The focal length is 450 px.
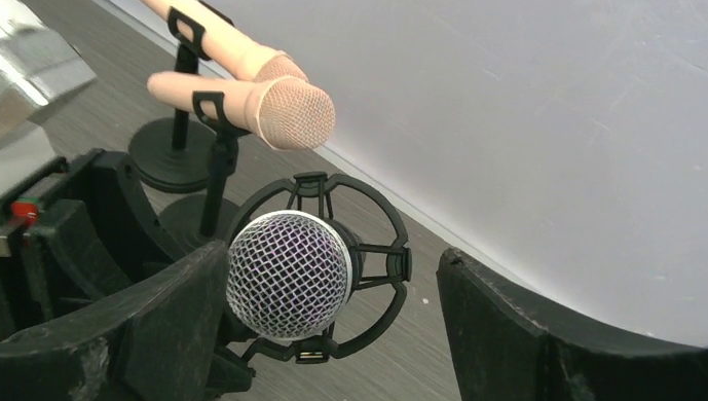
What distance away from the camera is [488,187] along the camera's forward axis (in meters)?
0.58

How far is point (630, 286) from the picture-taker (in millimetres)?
573

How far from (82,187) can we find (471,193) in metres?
0.49

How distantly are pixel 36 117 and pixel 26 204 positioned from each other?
0.03m

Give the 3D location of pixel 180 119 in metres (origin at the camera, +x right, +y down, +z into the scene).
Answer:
(-0.192, -0.089, 0.486)

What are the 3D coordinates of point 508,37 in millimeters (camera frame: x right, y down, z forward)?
(160, -169, 464)

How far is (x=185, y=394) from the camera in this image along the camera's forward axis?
110 mm

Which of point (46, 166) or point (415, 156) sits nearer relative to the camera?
point (46, 166)

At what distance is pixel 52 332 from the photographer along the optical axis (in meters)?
0.08

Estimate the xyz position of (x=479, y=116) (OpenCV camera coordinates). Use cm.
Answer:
(14.9, -9.9, 53.1)

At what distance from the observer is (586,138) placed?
0.49 meters

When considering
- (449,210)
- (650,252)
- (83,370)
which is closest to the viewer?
(83,370)

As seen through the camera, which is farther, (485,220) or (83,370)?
(485,220)

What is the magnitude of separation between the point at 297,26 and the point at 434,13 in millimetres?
182

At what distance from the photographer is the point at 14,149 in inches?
6.63

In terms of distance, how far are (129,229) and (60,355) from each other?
0.16 meters

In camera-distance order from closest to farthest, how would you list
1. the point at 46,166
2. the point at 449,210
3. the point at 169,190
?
the point at 46,166, the point at 169,190, the point at 449,210

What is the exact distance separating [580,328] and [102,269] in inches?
6.87

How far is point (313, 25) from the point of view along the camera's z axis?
1.827ft

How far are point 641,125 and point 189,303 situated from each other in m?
0.49

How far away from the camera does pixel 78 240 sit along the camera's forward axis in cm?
16.8

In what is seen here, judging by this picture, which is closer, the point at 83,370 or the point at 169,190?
the point at 83,370

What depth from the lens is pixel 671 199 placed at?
0.49 meters
